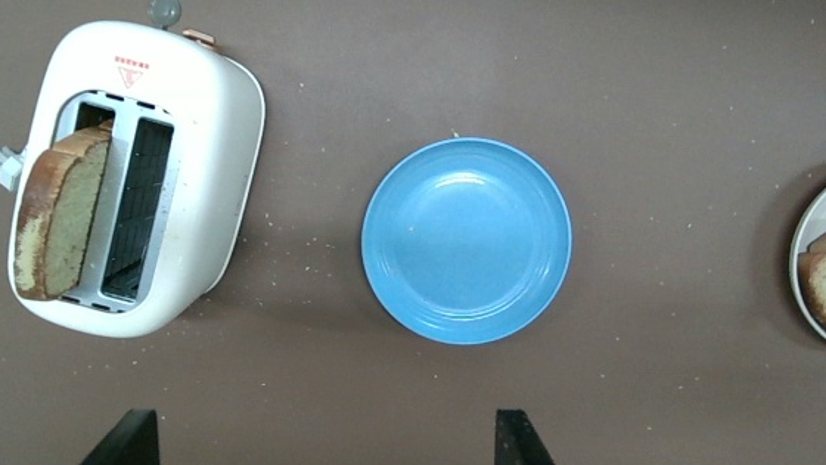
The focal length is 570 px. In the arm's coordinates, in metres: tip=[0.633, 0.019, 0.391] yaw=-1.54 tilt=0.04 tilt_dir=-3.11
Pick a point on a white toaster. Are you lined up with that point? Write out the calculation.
White toaster: pixel (185, 107)
Spot straight below the gripper: (355, 215)
Gap right in the picture ~ -0.110 m
Gap up in the picture ~ 0.099 m
Picture right, in the arm's axes = (cos(yaw), sin(yaw)) = (cos(-1.54), sin(-1.54)) = (0.031, -1.000)
Picture up, in the arm's axes = (-sin(yaw), cos(yaw)) = (1.000, 0.031)
Move = gap right * picture right + gap up * picture up = -0.110 * (0.031, -1.000) + 0.099 * (1.000, 0.031) = (0.096, 0.113) m
New position = tip + move = (0.633, 0.019) + (0.096, 0.113) = (0.729, 0.132) m
Distance to move = sqrt(0.096**2 + 0.113**2) = 0.148 m
Lined up (within 0.02 m)? 0.148 >= 0.02, so no
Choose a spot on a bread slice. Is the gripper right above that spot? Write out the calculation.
Bread slice: pixel (62, 185)
Spot straight below the gripper: (355, 215)
Gap right in the picture ~ -0.165 m
Gap up in the picture ~ 0.053 m
Picture right, in the arm's axes = (cos(yaw), sin(yaw)) = (cos(-1.54), sin(-1.54)) = (0.031, -1.000)
Picture up, in the arm's axes = (-sin(yaw), cos(yaw)) = (1.000, 0.031)
Move = gap right * picture right + gap up * picture up = -0.165 * (0.031, -1.000) + 0.053 * (1.000, 0.031) = (0.048, 0.167) m
New position = tip + move = (0.633, 0.019) + (0.048, 0.167) = (0.681, 0.186) m
Distance to move = sqrt(0.048**2 + 0.167**2) = 0.174 m
Lined up (within 0.02 m)? 0.174 >= 0.02, so no
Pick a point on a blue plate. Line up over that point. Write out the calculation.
Blue plate: pixel (466, 225)
Spot straight below the gripper: (355, 215)
Gap right in the picture ~ 0.109 m
Gap up in the picture ~ -0.010 m
Picture right, in the arm's axes = (cos(yaw), sin(yaw)) = (cos(-1.54), sin(-1.54)) = (0.031, -1.000)
Picture up, in the arm's axes = (-sin(yaw), cos(yaw)) = (1.000, 0.031)
Move = gap right * picture right + gap up * picture up = 0.109 * (0.031, -1.000) + (-0.010) * (1.000, 0.031) = (-0.007, -0.109) m
New position = tip + move = (0.633, 0.019) + (-0.007, -0.109) = (0.626, -0.090) m
Distance to move = sqrt((-0.007)**2 + (-0.109)**2) = 0.109 m
Already lined up (within 0.02 m)? 0.109 >= 0.02, so no
